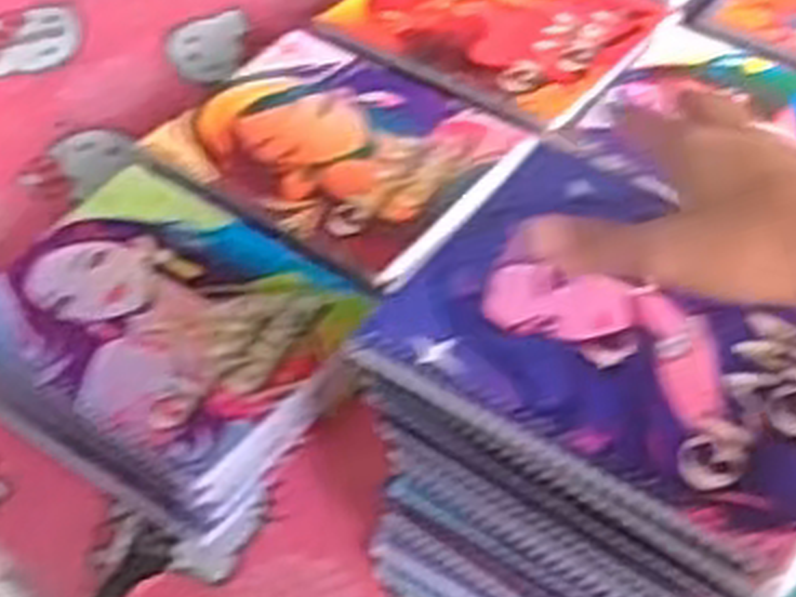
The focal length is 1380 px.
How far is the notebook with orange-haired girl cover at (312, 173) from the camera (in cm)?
85.0
